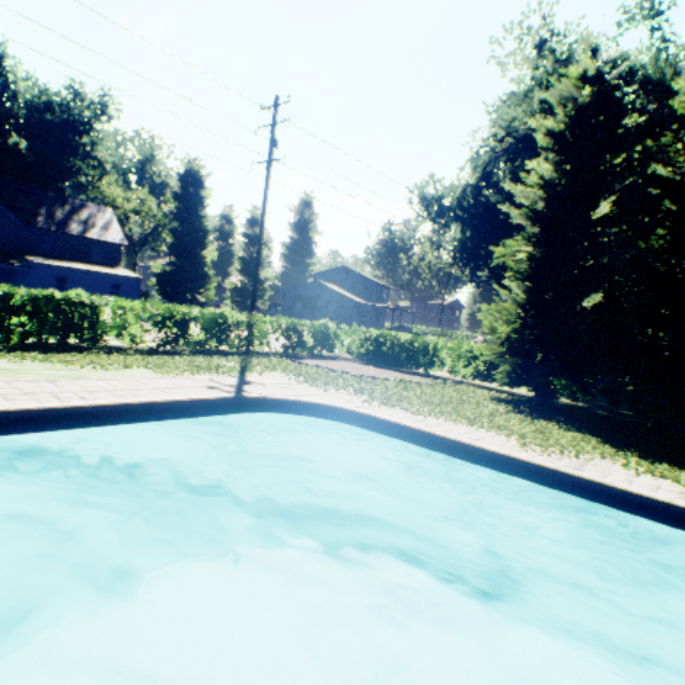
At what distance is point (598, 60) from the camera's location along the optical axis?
53.0 ft

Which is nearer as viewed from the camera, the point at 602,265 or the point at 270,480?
the point at 270,480

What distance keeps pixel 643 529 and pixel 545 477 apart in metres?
1.59

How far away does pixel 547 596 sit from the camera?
831cm

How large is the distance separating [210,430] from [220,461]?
2.82 feet

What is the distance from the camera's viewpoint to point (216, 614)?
749cm

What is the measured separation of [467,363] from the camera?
815 inches

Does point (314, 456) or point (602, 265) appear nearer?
point (314, 456)

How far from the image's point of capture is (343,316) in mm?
63893

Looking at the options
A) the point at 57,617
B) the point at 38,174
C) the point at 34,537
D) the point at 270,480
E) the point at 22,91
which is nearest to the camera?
the point at 57,617

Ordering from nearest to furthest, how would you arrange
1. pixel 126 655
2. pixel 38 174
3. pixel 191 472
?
pixel 126 655 → pixel 191 472 → pixel 38 174

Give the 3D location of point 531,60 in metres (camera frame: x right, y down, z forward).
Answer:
(11.61, -17.28, 29.33)

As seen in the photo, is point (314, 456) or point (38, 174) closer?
point (314, 456)

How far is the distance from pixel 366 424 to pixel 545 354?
344 inches

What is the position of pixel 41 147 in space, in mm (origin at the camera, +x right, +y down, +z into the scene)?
(-35224, -22669, 54502)

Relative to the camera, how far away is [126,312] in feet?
53.2

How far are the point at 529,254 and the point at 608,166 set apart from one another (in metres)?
3.48

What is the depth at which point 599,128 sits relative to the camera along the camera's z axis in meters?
15.8

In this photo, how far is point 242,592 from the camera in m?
8.18

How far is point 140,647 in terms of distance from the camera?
6.55 meters

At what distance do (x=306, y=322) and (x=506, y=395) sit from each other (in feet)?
33.4

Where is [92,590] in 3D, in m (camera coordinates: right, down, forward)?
(-4.27, 4.26, 7.79)

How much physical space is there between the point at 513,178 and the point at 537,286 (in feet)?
54.2
